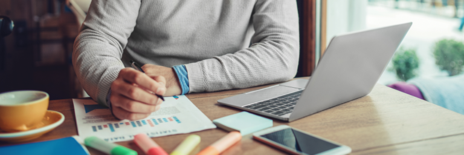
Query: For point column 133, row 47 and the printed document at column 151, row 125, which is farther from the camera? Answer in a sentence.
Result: Of the two, point column 133, row 47 and the printed document at column 151, row 125, the farther is point column 133, row 47.
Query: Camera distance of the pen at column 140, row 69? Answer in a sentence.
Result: The pen at column 140, row 69 lies at roughly 790 millimeters from the camera.
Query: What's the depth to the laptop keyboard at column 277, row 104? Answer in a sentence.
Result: The laptop keyboard at column 277, row 104 is at a depth of 722 millimeters.
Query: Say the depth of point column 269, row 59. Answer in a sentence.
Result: From the lens, point column 269, row 59 is about 910 millimeters away.
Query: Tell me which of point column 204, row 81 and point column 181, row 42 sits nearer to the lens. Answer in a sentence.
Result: Looking at point column 204, row 81 and point column 181, row 42, what sits nearer the lens is point column 204, row 81.
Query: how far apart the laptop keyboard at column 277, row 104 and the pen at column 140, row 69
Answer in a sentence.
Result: A straight line from the laptop keyboard at column 277, row 104 to the pen at column 140, row 69 would be 278 millimeters long.
